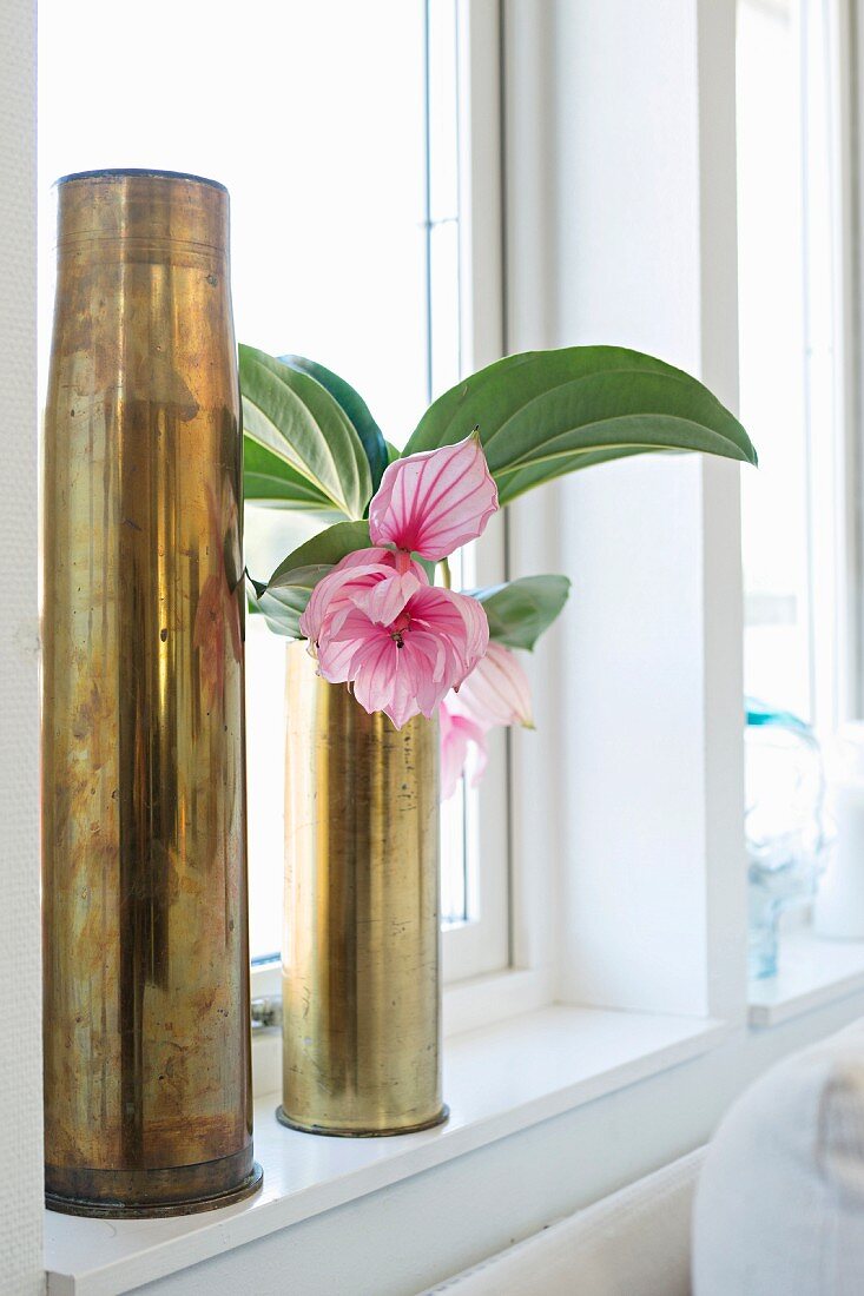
**Question:** Report the depth value at point 790,91. Measure in meters. Just the number.
**Answer:** 2.85

**Question:** The vase base @ 155,1208 — depth in meters? Just the number.
**Answer:** 1.38

**Question:** delta depth the clear glass object @ 782,824 vs the brass cylinder @ 143,708 in meters? Just the number.
**Answer:** 0.87

**Question:** Estimate how far from the lens the green leaf @ 579,414 is. Measure in meters. Just the number.
**Answer:** 1.52

**Question:** Judging from the image, how far is the clear glass object @ 782,824 from the pink flower @ 394,636 in meters? Just the number.
**Answer:** 0.89

**Question:** Going by depth from the camera, is point 467,318 the nearer one relative to the pink flower @ 394,636?
**Answer:** No

**Question:** Pick the farther one: point 434,316 or the flower cluster @ 416,614.
**Answer:** point 434,316

